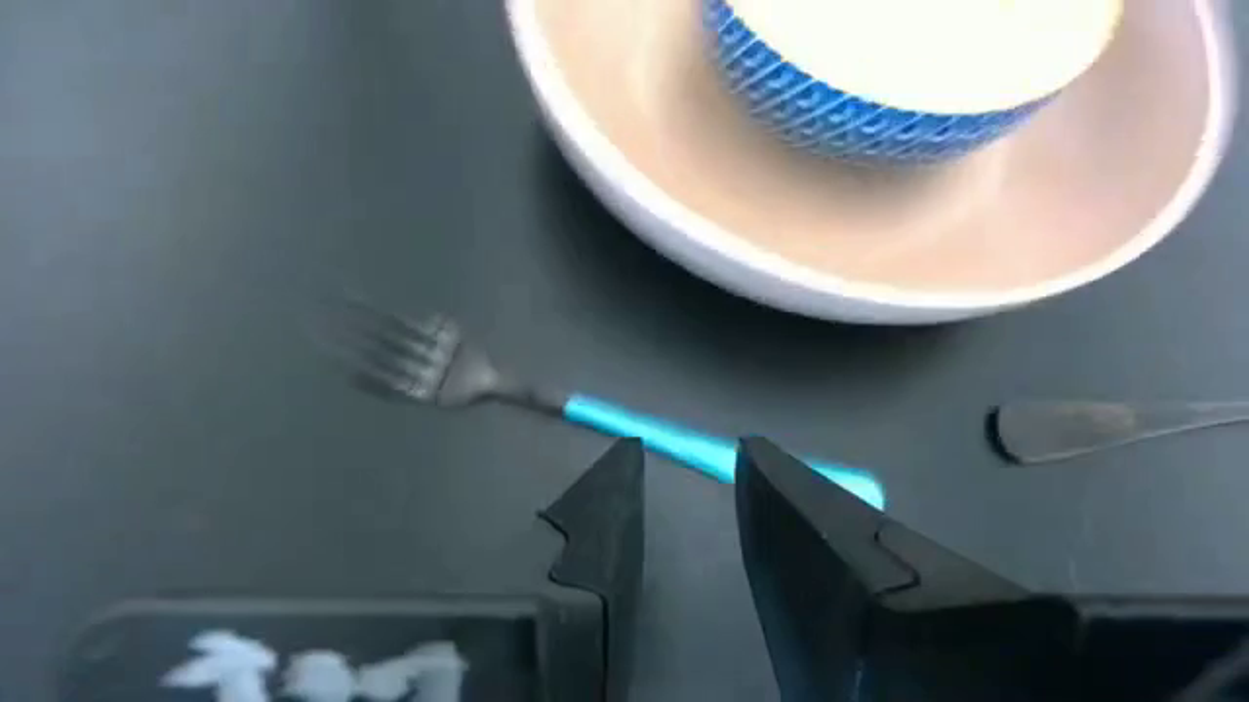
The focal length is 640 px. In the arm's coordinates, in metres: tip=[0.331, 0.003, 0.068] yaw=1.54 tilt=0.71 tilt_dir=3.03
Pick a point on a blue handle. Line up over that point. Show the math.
Blue handle: at (705, 451)
Spot straight below the gripper: (644, 511)
Error right in the picture ≈ 0.017 m
Error up in the picture ≈ 0.018 m
Picture right, in the arm's axes = (cos(yaw), sin(yaw)) = (cos(1.54), sin(1.54)) = (0.031, 1.000)
Picture up, in the arm's axes = (-sin(yaw), cos(yaw)) = (-1.000, 0.031)
Move = error right × picture right + error up × picture up = 0.017 × (0.031, 1.000) + 0.018 × (-1.000, 0.031) = (-0.017, 0.018) m
Goal = tip + move = (0.331, 0.003) + (-0.017, 0.018) = (0.314, 0.021) m
Length of the move = √((-0.017)² + 0.018²) = 0.025 m
Lined up to begin with (within 0.02 m)? 0.025 ≥ 0.02, so no
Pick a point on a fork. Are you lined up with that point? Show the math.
Fork: at (414, 359)
Spot straight below the gripper: (644, 511)
Error right in the picture ≈ -0.070 m
Error up in the picture ≈ 0.044 m
Picture right, in the arm's axes = (cos(yaw), sin(yaw)) = (cos(1.54), sin(1.54)) = (0.031, 1.000)
Picture up, in the arm's axes = (-sin(yaw), cos(yaw)) = (-1.000, 0.031)
Move = error right × picture right + error up × picture up = -0.070 × (0.031, 1.000) + 0.044 × (-1.000, 0.031) = (-0.046, -0.069) m
Goal = tip + move = (0.331, 0.003) + (-0.046, -0.069) = (0.285, -0.066) m
Length of the move = √((-0.046)² + (-0.069)²) = 0.083 m
Lined up (within 0.02 m)? 0.083 ≥ 0.02, so no
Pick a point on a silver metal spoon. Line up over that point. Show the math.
Silver metal spoon: at (1047, 429)
Spot straight below the gripper: (644, 511)
Error right in the picture ≈ 0.130 m
Error up in the picture ≈ 0.027 m
Picture right, in the arm's axes = (cos(yaw), sin(yaw)) = (cos(1.54), sin(1.54)) = (0.031, 1.000)
Picture up, in the arm's axes = (-sin(yaw), cos(yaw)) = (-1.000, 0.031)
Move = error right × picture right + error up × picture up = 0.130 × (0.031, 1.000) + 0.027 × (-1.000, 0.031) = (-0.023, 0.131) m
Goal = tip + move = (0.331, 0.003) + (-0.023, 0.131) = (0.308, 0.134) m
Length of the move = √((-0.023)² + 0.131²) = 0.133 m
Lined up to begin with (within 0.02 m)? 0.133 ≥ 0.02, so no
